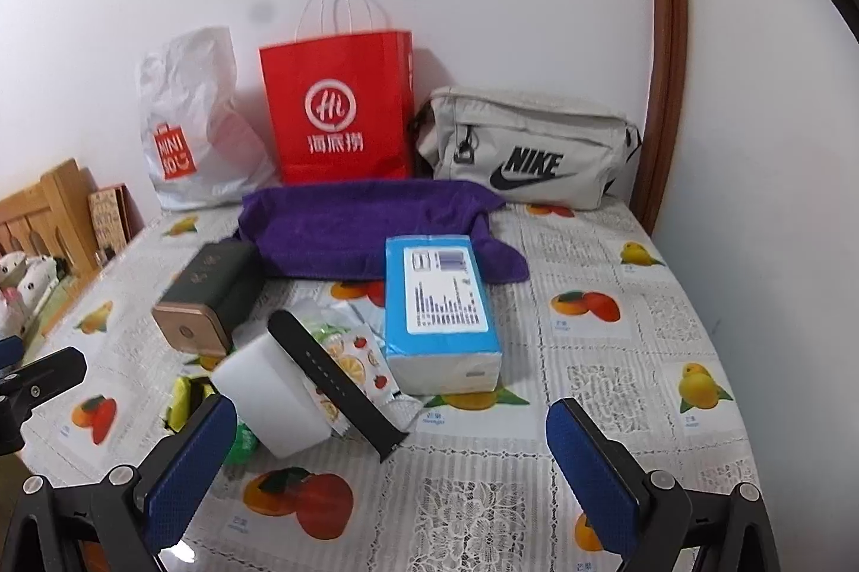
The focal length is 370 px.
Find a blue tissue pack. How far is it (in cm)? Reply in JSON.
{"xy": [441, 344], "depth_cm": 27.1}
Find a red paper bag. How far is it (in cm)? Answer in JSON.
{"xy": [339, 95], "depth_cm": 51.0}
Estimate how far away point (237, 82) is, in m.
0.610
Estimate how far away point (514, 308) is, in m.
0.376
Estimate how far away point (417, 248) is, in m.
0.362
